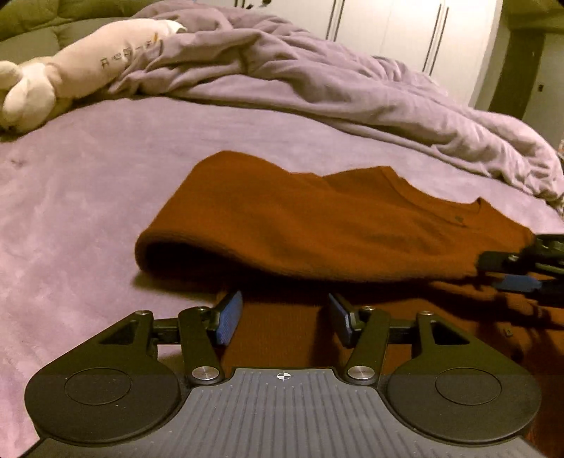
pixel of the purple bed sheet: (x=88, y=197)
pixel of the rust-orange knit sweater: (x=300, y=225)
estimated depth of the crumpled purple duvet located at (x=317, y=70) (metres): 0.48
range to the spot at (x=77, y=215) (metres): 0.19
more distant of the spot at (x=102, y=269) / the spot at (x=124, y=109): spot at (x=124, y=109)
